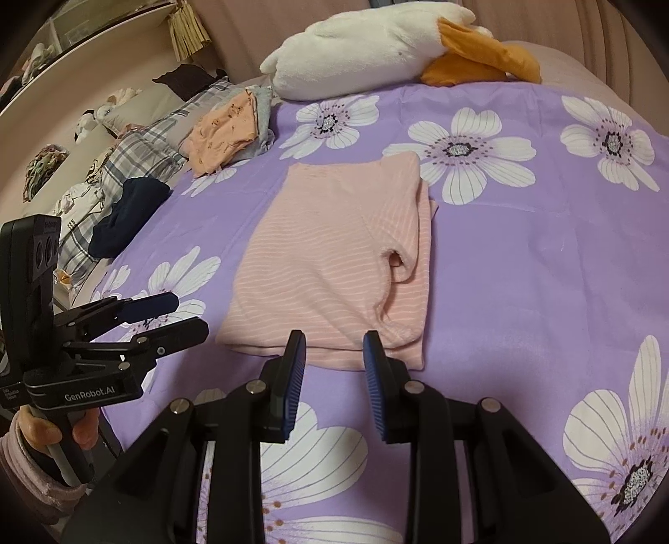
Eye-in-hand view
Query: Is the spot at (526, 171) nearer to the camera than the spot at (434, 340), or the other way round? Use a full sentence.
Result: Weighing the spot at (434, 340) against the spot at (526, 171) for camera distance, the nearer is the spot at (434, 340).
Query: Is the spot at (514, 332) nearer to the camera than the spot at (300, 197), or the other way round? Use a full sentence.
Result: Weighing the spot at (300, 197) against the spot at (514, 332) for camera distance, the nearer is the spot at (514, 332).
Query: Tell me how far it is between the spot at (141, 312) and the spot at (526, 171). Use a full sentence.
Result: A string stretched from the spot at (141, 312) to the spot at (526, 171) would measure 451 millimeters.
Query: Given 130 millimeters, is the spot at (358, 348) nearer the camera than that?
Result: No.
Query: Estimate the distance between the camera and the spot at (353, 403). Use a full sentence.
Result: The camera is separated from the spot at (353, 403) by 167 millimeters.
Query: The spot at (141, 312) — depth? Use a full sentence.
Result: Along the camera's viewing axis, the spot at (141, 312) is 169 millimeters out.
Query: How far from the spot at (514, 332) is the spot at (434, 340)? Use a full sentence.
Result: The distance from the spot at (434, 340) to the spot at (514, 332) is 65 millimeters.
